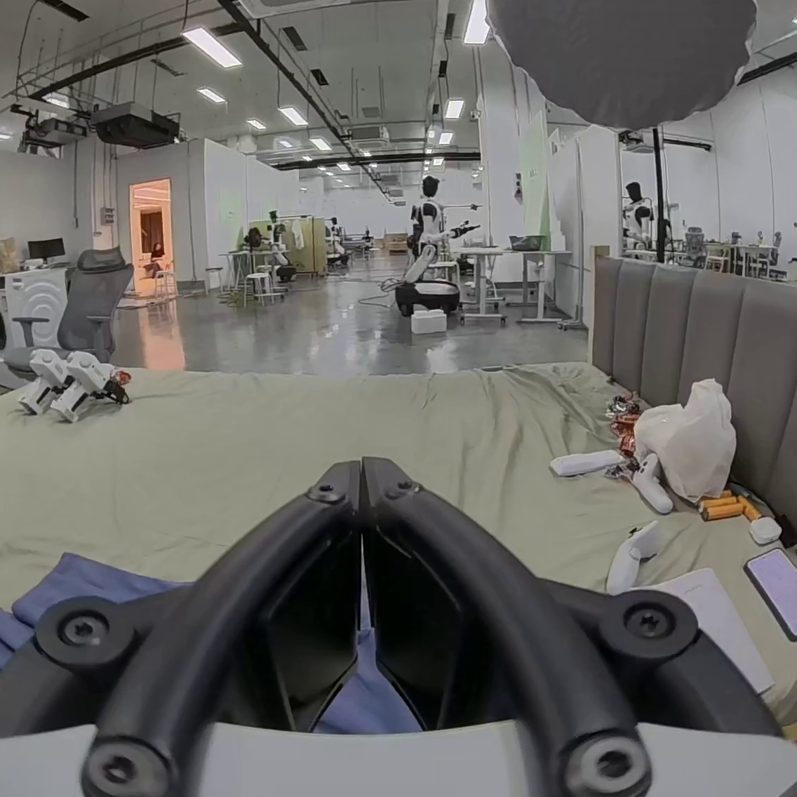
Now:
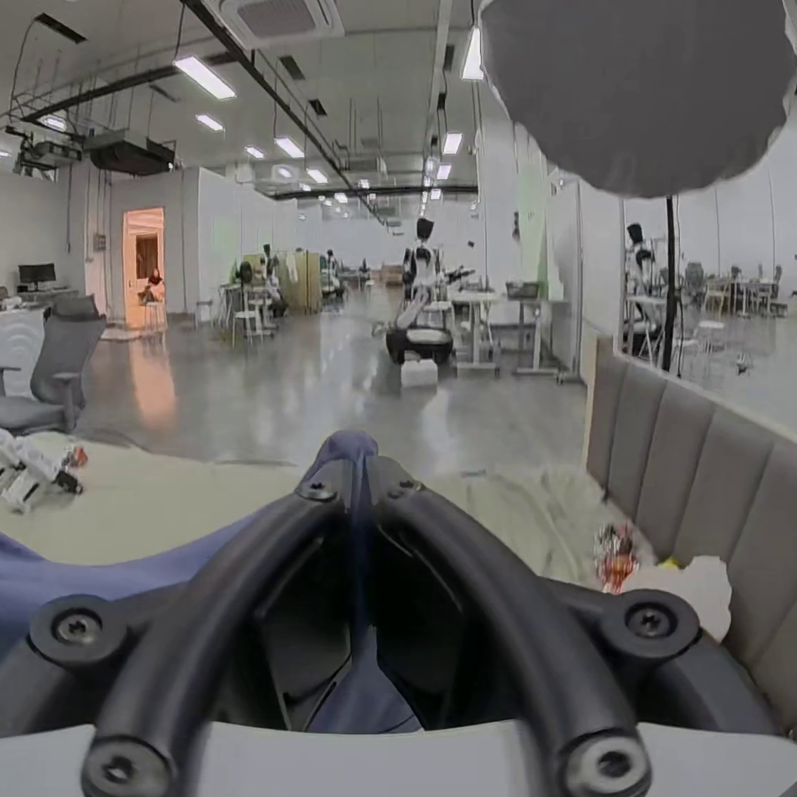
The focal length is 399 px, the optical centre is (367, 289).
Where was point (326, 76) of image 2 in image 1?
[328, 47]
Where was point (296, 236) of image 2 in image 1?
[298, 206]
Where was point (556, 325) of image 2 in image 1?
[559, 280]
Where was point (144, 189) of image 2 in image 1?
[149, 161]
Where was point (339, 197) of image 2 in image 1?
[342, 166]
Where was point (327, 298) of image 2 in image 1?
[333, 265]
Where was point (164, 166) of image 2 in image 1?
[169, 139]
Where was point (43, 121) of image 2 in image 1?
[48, 99]
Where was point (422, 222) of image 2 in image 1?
[427, 181]
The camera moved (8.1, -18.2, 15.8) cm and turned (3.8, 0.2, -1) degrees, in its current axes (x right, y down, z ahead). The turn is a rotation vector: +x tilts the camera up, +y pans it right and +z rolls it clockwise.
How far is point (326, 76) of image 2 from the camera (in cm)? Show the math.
In image 1: (328, 47)
Lens distortion: too large to triangulate
Depth ≈ 717.7 cm
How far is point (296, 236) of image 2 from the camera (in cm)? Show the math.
In image 1: (298, 206)
Lens distortion: small
Without the rotation = (298, 206) rotated by (-3.8, -0.2, 1) degrees = (299, 232)
Shift in y = 232 - 236 = -4 px, too small to triangulate
Depth ≈ 781.6 cm
